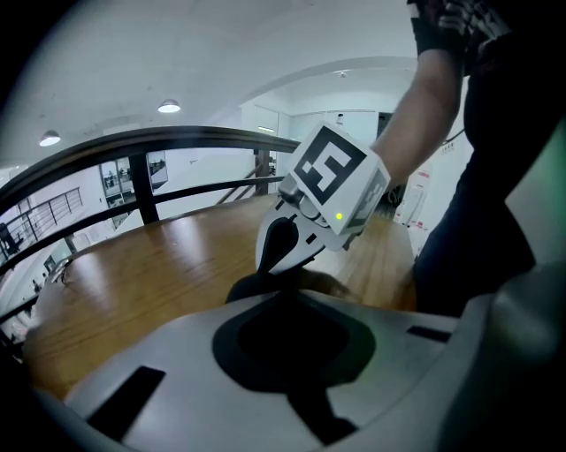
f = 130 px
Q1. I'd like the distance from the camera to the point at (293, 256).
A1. ~0.151 meters

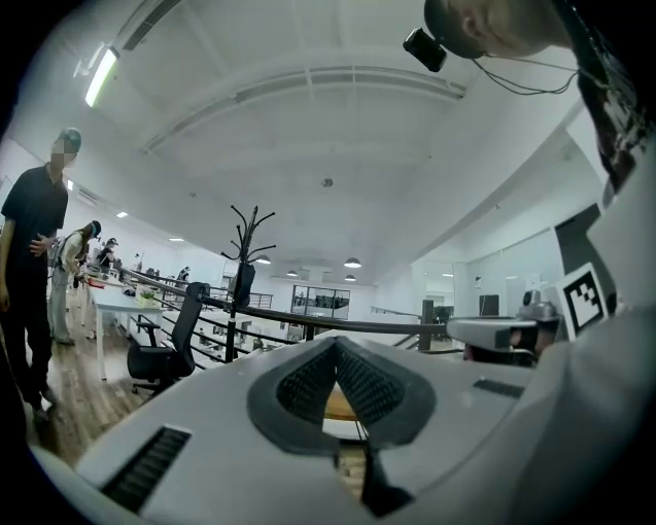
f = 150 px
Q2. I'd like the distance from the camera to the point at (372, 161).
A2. ~2.519 meters

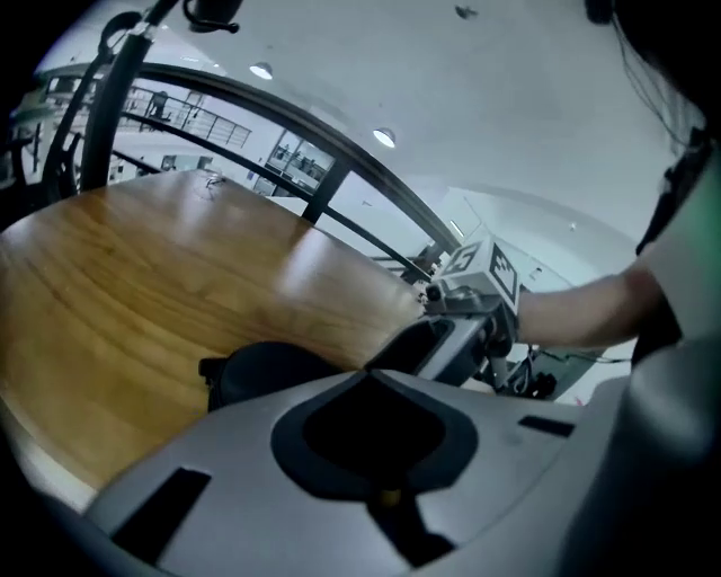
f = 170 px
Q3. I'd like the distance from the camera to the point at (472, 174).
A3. ~2.136 meters

